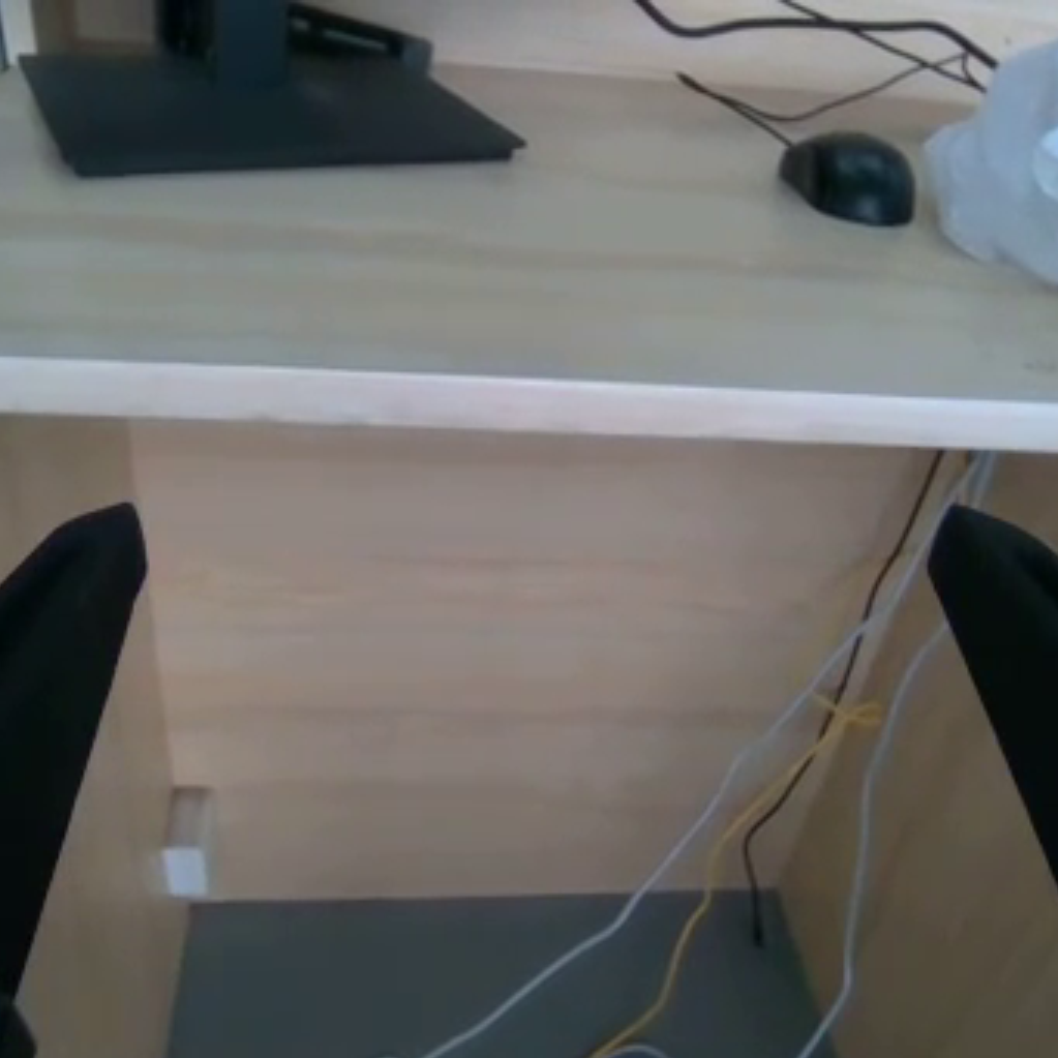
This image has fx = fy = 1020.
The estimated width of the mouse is 61 mm.
